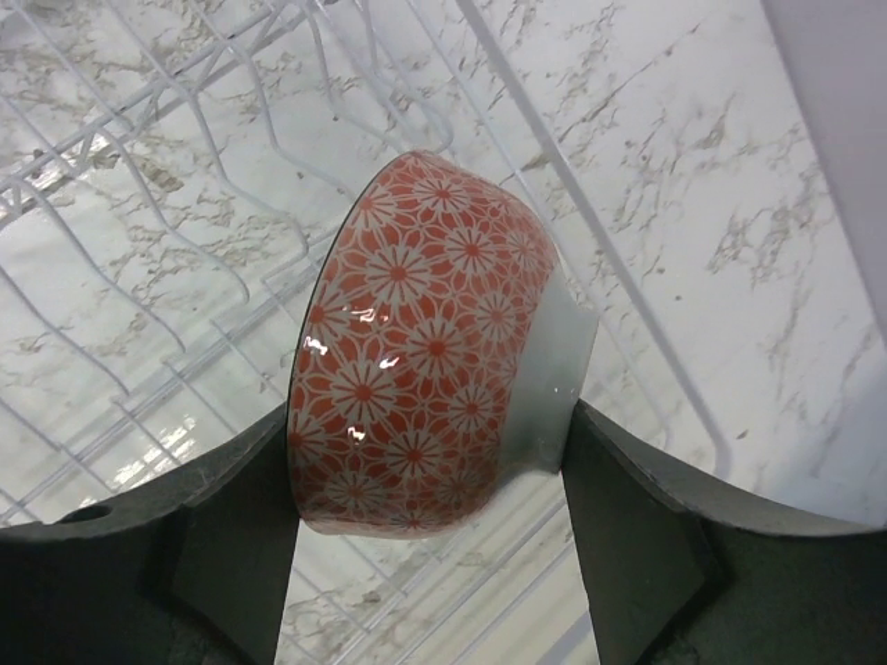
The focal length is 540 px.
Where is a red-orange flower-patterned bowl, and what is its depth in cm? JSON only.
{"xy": [445, 349], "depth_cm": 11.5}
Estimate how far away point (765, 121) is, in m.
0.402
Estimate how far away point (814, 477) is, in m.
0.489
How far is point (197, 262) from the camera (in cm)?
28.3
